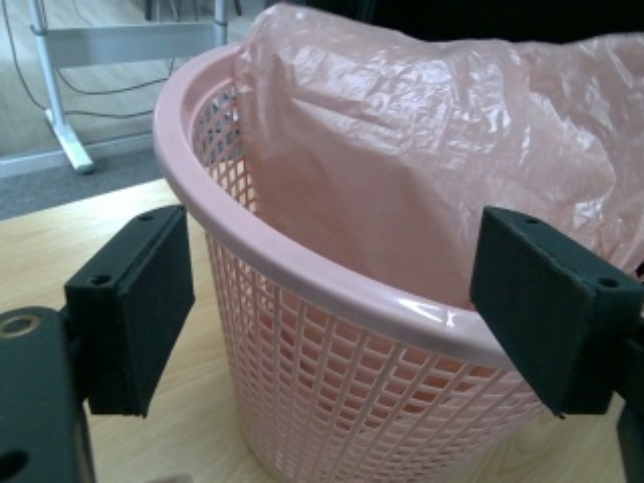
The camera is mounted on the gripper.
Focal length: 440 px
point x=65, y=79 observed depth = 2.09 m
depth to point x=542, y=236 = 0.09 m
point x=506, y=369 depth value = 0.12 m
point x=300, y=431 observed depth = 0.23 m
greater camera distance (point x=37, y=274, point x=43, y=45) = point x=43, y=45
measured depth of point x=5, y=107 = 1.79 m
